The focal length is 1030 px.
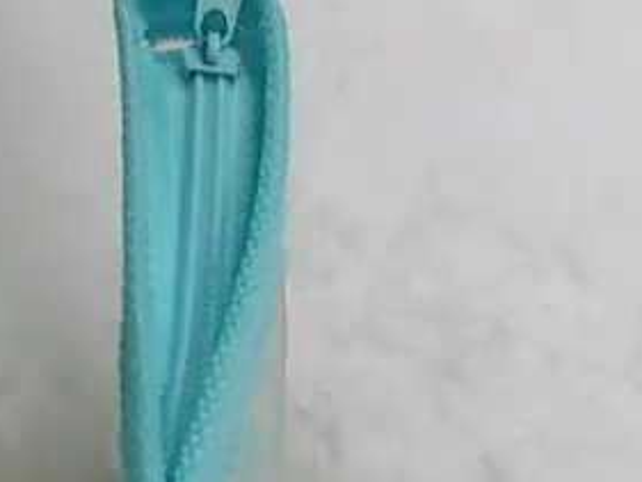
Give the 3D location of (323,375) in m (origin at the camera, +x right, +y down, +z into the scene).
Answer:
(0.001, 0.049, 0.373)

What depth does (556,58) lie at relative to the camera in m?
0.467

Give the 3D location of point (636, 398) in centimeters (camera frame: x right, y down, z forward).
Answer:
(11.2, 5.7, 38.1)

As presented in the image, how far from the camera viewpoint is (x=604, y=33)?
0.478 metres

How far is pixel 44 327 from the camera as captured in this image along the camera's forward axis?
0.369 m

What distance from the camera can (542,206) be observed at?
16.69 inches

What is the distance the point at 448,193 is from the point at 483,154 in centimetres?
2.5

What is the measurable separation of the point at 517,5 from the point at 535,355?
0.570 feet

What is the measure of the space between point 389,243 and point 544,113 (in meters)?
0.094

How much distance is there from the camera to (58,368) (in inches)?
14.16

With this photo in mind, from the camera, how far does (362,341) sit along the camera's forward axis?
0.381 metres

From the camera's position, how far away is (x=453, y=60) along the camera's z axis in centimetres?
46.3

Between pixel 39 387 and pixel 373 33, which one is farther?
pixel 373 33

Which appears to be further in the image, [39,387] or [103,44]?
[103,44]

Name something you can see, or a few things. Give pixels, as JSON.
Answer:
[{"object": "slider", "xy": [209, 39]}]

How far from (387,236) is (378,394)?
67 mm

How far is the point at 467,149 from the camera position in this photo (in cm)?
43.7
